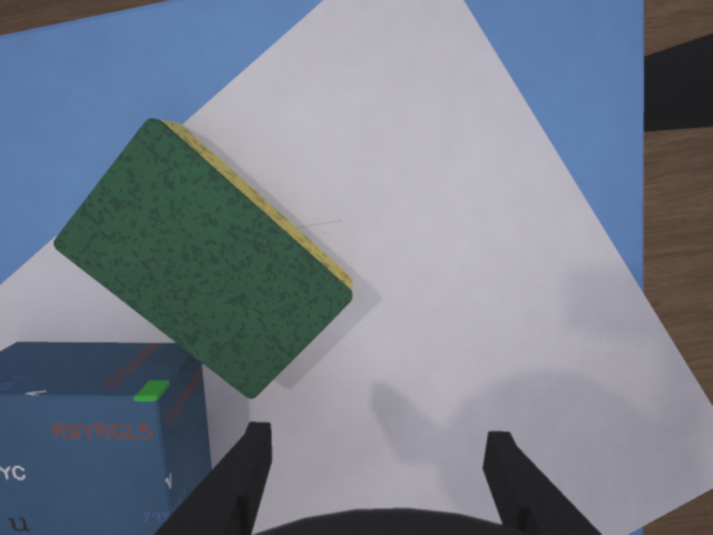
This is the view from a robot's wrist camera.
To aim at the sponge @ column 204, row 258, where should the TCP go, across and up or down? 0.065m left; 0.044m up.
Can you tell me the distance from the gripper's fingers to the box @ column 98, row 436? 0.107m.
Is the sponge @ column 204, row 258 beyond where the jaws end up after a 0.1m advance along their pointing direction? No.
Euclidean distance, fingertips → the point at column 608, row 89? 0.161m.
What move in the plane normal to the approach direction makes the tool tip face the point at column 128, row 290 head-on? 0.095m left; 0.031m up.
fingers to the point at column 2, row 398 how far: 0.136m.
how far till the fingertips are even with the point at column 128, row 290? 0.047m.
